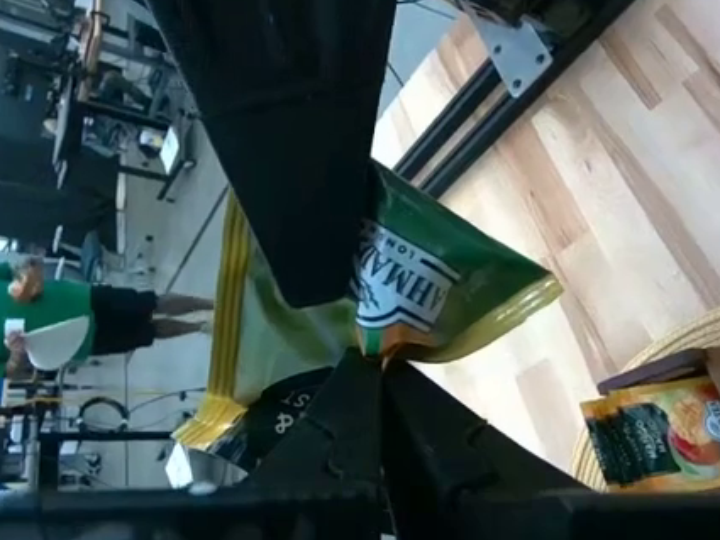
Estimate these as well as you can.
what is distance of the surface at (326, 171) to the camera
90 mm
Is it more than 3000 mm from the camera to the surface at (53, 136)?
Yes
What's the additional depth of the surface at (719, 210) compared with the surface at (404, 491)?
317 mm
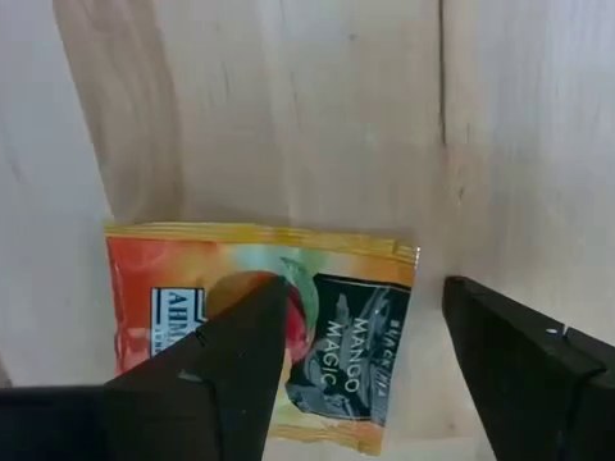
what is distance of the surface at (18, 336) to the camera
117 mm
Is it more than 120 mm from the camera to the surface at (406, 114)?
No
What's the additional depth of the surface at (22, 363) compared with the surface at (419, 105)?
31 mm
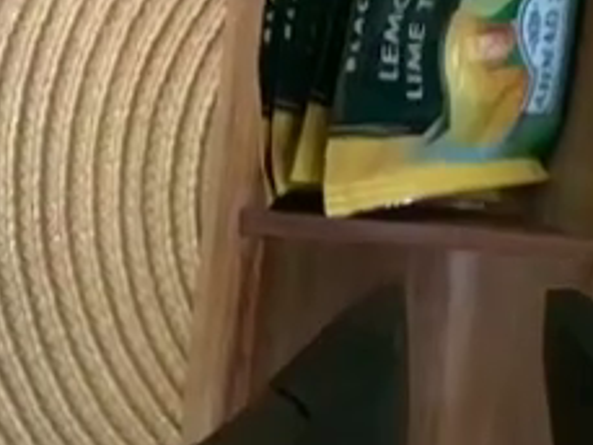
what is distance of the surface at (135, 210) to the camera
188 mm
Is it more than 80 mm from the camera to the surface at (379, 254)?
Yes
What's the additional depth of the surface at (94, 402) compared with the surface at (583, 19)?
32 mm
